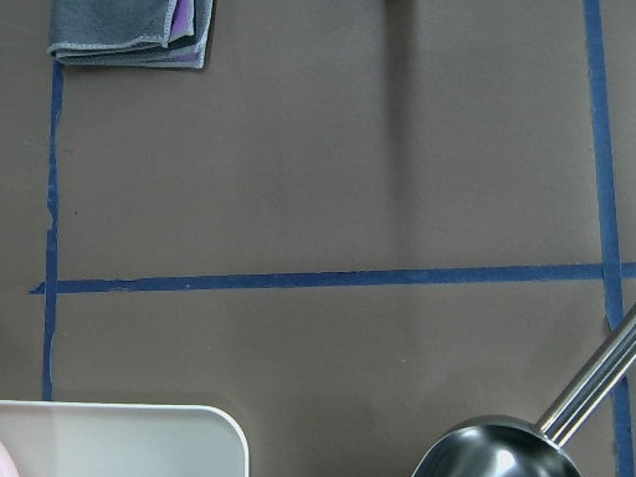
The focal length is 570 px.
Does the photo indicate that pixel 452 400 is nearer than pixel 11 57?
Yes

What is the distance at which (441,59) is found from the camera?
41.0cm

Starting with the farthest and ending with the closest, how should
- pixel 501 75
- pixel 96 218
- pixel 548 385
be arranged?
1. pixel 96 218
2. pixel 501 75
3. pixel 548 385

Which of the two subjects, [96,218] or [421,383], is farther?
[96,218]

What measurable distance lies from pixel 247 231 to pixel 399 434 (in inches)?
6.94

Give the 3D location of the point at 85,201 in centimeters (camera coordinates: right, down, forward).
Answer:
(-18.4, -2.9, 44.6)

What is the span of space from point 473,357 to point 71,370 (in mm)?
297

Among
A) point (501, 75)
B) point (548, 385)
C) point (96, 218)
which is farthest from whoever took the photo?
point (96, 218)

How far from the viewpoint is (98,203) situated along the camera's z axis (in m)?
0.444

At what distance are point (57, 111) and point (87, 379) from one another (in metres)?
0.216

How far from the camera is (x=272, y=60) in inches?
16.98

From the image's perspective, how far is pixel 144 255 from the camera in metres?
0.433

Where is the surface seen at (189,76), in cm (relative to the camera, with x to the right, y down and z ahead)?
(-10.0, -12.6, 44.1)

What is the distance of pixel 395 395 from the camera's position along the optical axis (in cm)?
39.2

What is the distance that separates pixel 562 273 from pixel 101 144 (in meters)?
0.352

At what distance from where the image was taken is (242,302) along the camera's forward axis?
41.7 cm

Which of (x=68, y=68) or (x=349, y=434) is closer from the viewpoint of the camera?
(x=349, y=434)

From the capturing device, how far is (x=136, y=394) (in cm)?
42.3

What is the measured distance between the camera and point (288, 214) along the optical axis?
1.369 ft

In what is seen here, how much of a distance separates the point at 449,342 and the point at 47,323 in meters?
0.304

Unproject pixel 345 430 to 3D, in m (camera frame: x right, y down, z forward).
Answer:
(0.019, 0.132, 0.395)

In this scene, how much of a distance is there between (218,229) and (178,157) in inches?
2.57

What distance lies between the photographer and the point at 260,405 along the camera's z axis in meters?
0.407
